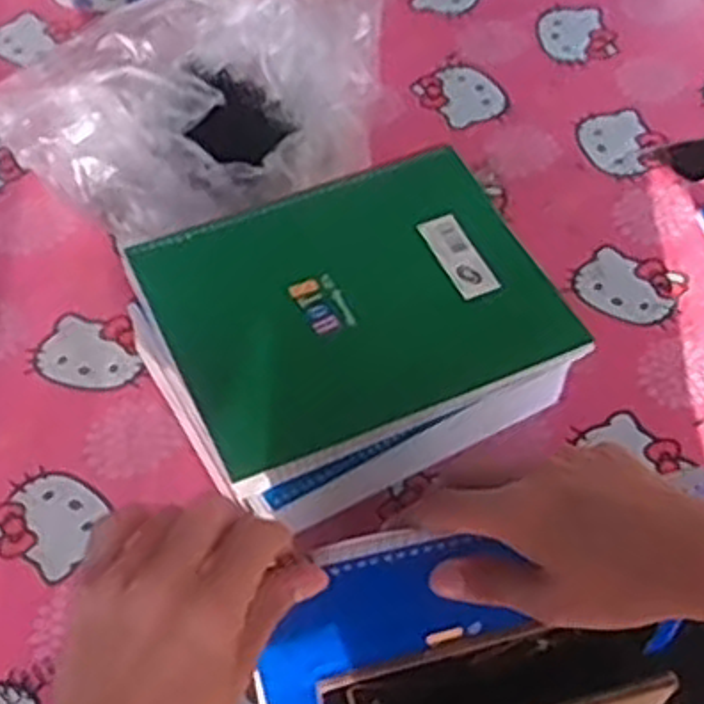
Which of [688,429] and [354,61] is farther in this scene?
[354,61]

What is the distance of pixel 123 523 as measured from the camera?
0.457m

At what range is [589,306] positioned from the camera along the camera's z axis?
0.853 m

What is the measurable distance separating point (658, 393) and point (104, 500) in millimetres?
423

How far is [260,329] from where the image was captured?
69.1 cm

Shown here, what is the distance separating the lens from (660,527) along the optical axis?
0.432m

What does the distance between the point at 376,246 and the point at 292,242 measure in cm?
5.9

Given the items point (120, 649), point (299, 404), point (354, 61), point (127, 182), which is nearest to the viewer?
point (120, 649)

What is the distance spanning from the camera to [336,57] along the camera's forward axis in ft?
3.025

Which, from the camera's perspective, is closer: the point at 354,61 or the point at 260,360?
the point at 260,360

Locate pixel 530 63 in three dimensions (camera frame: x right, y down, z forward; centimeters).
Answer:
(17.2, -27.6, 103.2)

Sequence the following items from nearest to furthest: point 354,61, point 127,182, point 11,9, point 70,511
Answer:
1. point 70,511
2. point 127,182
3. point 354,61
4. point 11,9

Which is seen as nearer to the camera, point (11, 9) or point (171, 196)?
point (171, 196)

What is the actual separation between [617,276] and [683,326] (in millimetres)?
68

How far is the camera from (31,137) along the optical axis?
2.689ft

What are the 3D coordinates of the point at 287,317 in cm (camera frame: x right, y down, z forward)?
(-4.3, -2.2, 69.9)

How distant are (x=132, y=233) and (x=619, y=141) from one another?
0.449m

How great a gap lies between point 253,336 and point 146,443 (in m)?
0.136

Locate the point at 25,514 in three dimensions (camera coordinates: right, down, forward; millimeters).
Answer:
(-228, 114, 724)

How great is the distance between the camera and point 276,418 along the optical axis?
25.60 inches

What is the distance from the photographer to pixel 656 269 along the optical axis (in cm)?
87.7

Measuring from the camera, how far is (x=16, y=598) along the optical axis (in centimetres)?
68.6

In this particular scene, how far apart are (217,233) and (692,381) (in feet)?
1.246
